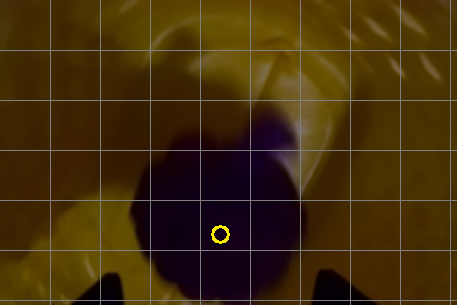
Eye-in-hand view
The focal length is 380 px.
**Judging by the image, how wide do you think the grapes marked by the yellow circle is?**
9.3 centimetres

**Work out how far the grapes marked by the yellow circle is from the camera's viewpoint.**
20.8 centimetres

